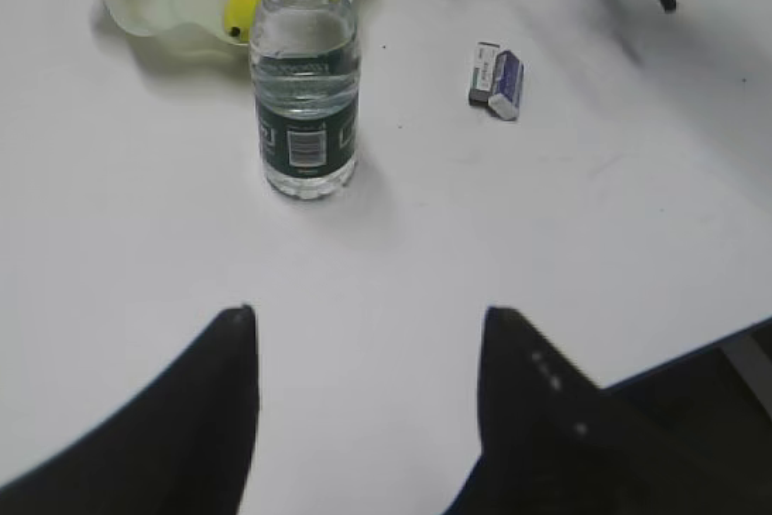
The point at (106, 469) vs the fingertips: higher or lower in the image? Lower
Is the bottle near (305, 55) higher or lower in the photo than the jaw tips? Higher
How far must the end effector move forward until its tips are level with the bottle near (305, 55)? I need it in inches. 9.1 in
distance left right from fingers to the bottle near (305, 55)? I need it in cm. Left: 2.7 cm
